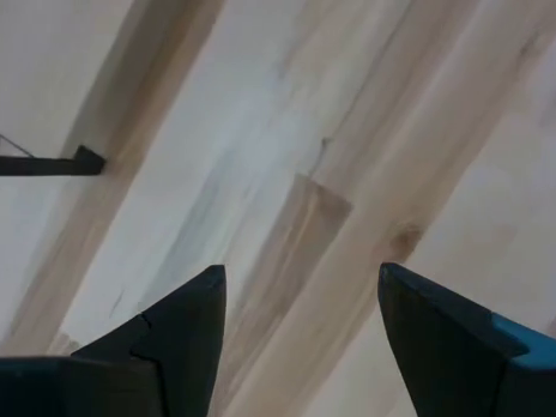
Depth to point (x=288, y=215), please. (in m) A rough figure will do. Maybe 0.24 m.
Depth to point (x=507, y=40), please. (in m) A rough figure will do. Maybe 0.22 m.
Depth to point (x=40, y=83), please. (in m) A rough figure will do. Maybe 0.21 m.
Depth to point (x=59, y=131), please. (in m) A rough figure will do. Maybe 0.21 m.
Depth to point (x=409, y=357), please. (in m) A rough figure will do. Maybe 0.09 m.
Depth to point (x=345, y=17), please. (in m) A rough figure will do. Maybe 0.23 m.
